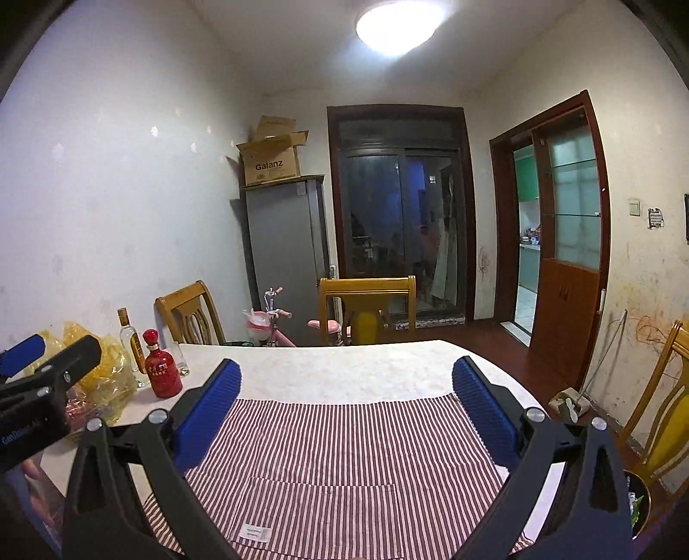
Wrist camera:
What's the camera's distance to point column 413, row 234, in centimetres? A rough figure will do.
About 282 centimetres
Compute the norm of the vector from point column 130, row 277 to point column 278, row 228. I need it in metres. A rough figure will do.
About 1.24 metres
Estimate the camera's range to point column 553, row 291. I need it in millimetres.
About 1692 millimetres
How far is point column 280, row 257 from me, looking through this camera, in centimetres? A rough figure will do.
About 198 centimetres
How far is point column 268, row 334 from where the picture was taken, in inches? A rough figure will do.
About 66 inches
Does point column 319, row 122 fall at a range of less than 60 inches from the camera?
Nope
